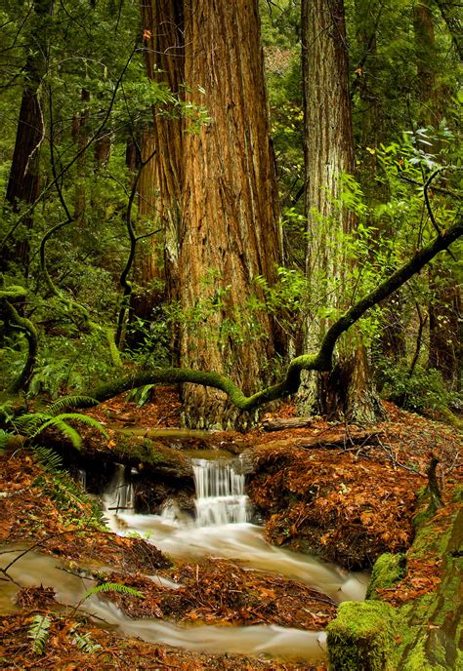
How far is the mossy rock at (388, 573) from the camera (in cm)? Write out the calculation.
Edges: (387, 553), (376, 599)
Physical size ≈ 28.4 cm
Size in the image = sqrt((387 - 376)^2 + (599 - 553)^2) = 47 px
Focal length ≈ 540 px
Distance = focal length * physical size / size in the image = 540 * 28.4 / 47 = 326.3 cm
